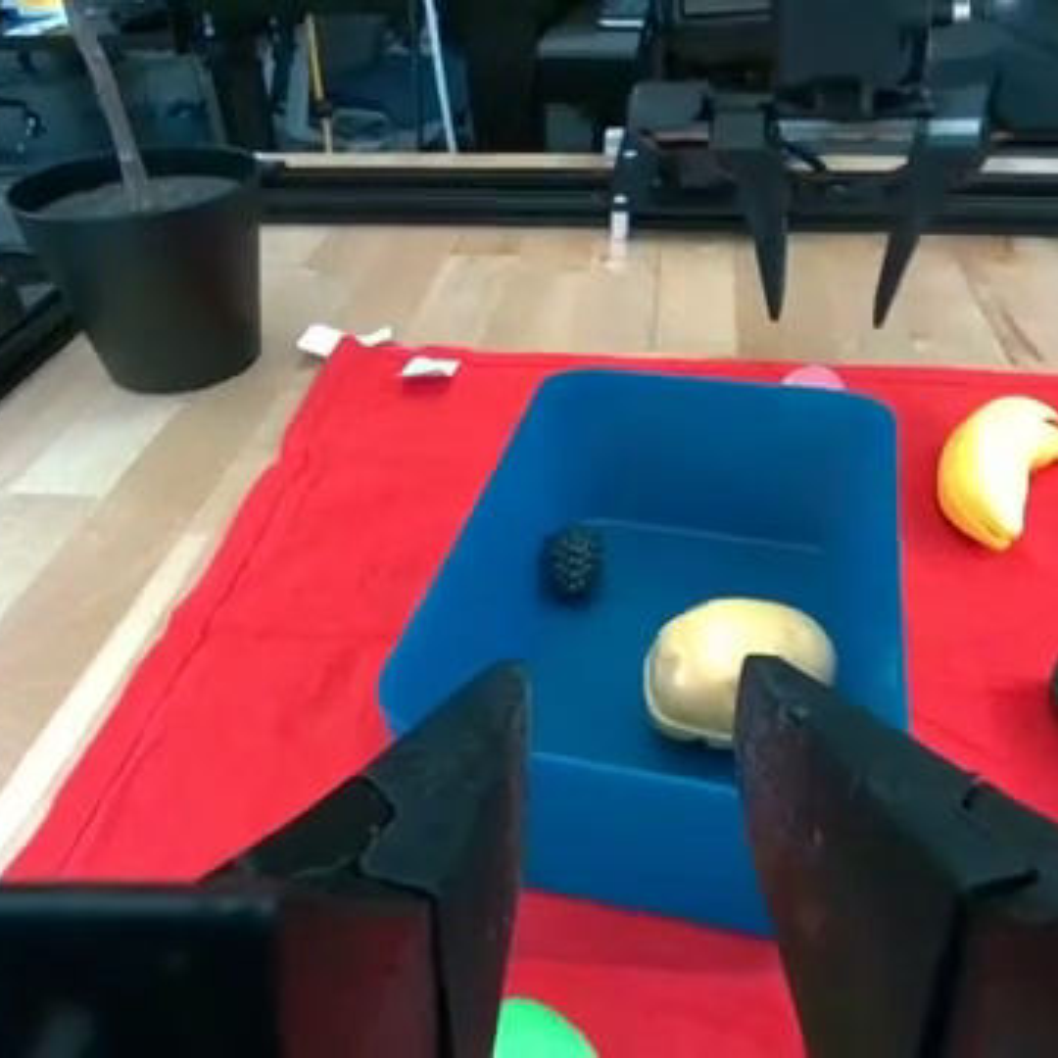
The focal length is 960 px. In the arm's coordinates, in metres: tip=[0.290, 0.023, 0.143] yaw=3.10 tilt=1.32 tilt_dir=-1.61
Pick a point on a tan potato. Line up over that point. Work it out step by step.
Tan potato: pixel (709, 650)
Going straight down, the gripper lands: below the picture
Error right in the picture ≈ 0.033 m
Error up in the picture ≈ 0.136 m
Picture right, in the arm's axes = (cos(yaw), sin(yaw)) = (cos(3.10), sin(3.10)) = (-0.999, 0.042)
Picture up, in the arm's axes = (-sin(yaw), cos(yaw)) = (-0.042, -0.999)
Move = error right · picture right + error up · picture up = 0.033 · (-0.999, 0.042) + 0.136 · (-0.042, -0.999) = (-0.039, -0.134) m
Goal = tip + move = (0.290, 0.023) + (-0.039, -0.134) = (0.251, -0.111) m
Length of the move = √((-0.039)² + (-0.134)²) = 0.140 m
Lined up to begin with (within 0.02 m)? 0.140 ≥ 0.02, so no
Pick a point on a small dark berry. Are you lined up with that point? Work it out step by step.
Small dark berry: pixel (574, 559)
Going straight down, the gripper lands: below the picture
Error right in the picture ≈ -0.005 m
Error up in the picture ≈ 0.201 m
Picture right, in the arm's axes = (cos(yaw), sin(yaw)) = (cos(3.10), sin(3.10)) = (-0.999, 0.042)
Picture up, in the arm's axes = (-sin(yaw), cos(yaw)) = (-0.042, -0.999)
Move = error right · picture right + error up · picture up = -0.005 · (-0.999, 0.042) + 0.201 · (-0.042, -0.999) = (-0.003, -0.201) m
Goal = tip + move = (0.290, 0.023) + (-0.003, -0.201) = (0.287, -0.178) m
Length of the move = √((-0.003)² + (-0.201)²) = 0.201 m
Lined up (within 0.02 m)? 0.201 ≥ 0.02, so no
